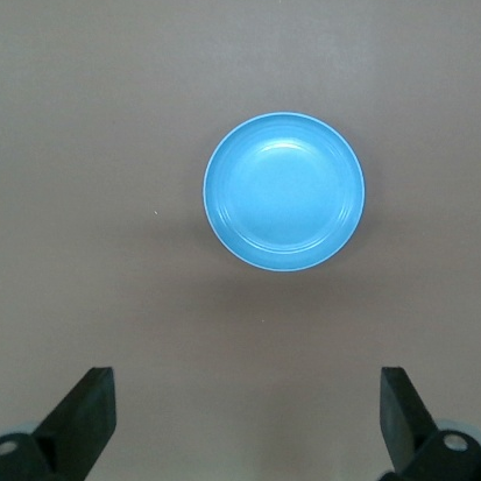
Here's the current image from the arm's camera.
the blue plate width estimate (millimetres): 198
